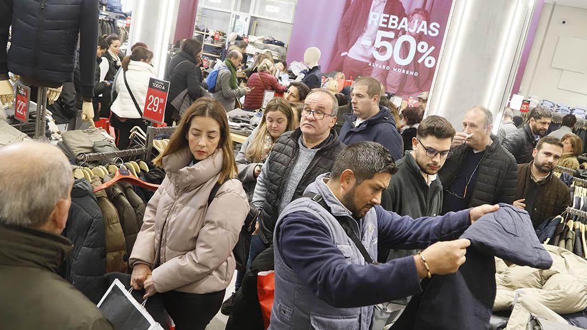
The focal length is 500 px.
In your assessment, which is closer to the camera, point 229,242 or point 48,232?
point 48,232

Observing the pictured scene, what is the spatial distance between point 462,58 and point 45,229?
4.20 m

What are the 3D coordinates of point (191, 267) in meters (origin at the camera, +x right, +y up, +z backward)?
(-0.47, -0.47, -2.34)

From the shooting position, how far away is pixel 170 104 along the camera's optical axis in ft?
19.6

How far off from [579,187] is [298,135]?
3.88 m

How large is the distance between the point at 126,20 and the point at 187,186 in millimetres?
10089

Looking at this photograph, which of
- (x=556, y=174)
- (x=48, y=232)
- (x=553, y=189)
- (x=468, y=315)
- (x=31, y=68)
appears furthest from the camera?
(x=556, y=174)

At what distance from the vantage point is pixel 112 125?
562cm

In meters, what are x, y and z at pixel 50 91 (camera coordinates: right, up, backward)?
(-1.53, 0.47, -3.21)

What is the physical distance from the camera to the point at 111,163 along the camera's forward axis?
10.7ft

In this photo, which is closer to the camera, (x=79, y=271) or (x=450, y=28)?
(x=79, y=271)

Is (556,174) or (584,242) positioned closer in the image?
(584,242)

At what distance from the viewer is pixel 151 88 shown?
3.72 metres

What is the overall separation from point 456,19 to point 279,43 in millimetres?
8624

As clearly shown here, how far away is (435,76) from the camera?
4.85m

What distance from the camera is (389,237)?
7.24 ft

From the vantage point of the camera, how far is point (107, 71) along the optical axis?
22.1ft

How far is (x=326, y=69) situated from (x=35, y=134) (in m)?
9.53

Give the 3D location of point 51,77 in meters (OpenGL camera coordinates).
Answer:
(-1.37, 0.50, -2.90)

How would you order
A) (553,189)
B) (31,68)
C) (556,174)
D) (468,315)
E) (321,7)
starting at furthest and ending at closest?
(321,7) → (556,174) → (553,189) → (31,68) → (468,315)

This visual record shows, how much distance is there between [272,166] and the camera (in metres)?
3.26

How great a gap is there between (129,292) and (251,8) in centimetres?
1268

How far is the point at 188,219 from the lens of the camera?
2395mm
